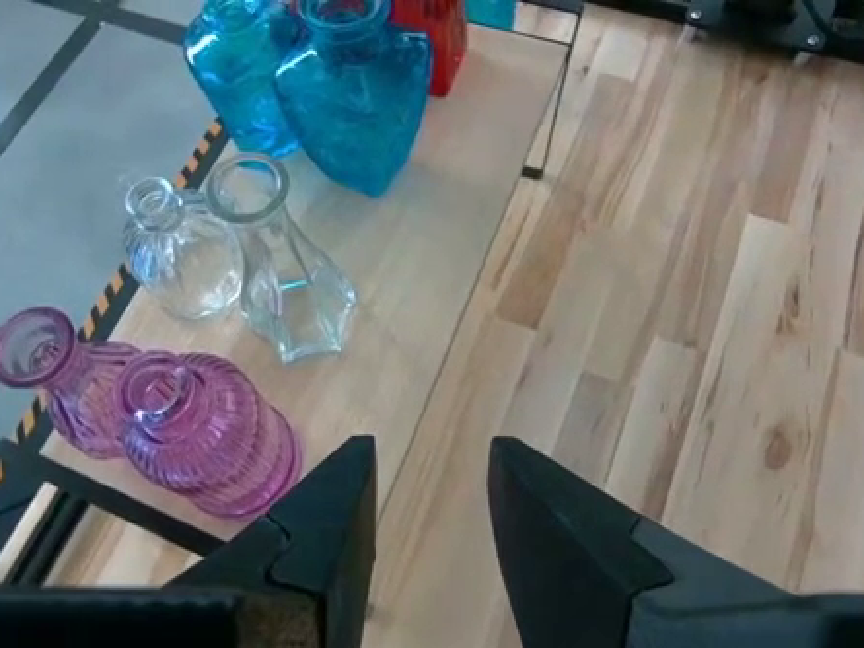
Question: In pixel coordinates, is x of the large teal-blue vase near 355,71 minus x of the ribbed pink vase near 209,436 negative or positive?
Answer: positive

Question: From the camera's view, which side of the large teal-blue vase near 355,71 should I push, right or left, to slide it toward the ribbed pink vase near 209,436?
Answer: right

